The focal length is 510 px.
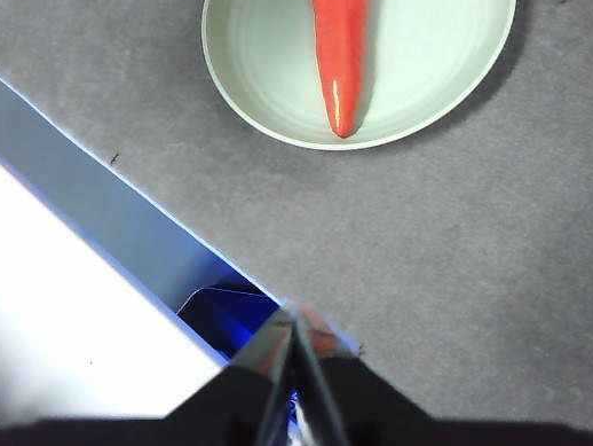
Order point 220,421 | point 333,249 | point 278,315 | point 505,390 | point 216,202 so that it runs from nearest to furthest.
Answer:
point 220,421, point 278,315, point 505,390, point 333,249, point 216,202

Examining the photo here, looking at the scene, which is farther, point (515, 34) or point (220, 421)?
point (515, 34)

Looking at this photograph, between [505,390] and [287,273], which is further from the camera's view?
[287,273]

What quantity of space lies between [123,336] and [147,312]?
0.022m

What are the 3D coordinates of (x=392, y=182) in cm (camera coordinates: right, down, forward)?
(5.9, -2.5, 31.9)

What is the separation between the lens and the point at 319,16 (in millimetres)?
334

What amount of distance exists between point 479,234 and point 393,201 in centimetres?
5.3

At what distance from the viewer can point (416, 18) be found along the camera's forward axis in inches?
13.27

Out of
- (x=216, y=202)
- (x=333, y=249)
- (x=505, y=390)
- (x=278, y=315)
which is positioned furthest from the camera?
(x=216, y=202)

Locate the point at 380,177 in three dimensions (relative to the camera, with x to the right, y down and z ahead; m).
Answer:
(0.053, -0.029, 0.322)

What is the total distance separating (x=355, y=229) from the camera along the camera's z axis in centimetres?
31.7

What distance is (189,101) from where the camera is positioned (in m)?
0.366

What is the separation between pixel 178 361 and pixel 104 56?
234 mm

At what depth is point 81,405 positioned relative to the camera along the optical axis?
338mm

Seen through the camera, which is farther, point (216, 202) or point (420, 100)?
point (216, 202)

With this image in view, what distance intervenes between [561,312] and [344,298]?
11.8 centimetres

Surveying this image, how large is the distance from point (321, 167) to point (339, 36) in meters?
0.083

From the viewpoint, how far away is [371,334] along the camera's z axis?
0.301 meters

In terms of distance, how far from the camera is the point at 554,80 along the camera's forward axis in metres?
0.308

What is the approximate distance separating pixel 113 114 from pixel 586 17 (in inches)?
12.54

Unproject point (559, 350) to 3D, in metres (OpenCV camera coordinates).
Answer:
(0.139, 0.067, 0.276)

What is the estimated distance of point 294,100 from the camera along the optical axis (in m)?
0.344

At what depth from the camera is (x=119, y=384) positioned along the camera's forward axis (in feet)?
1.094
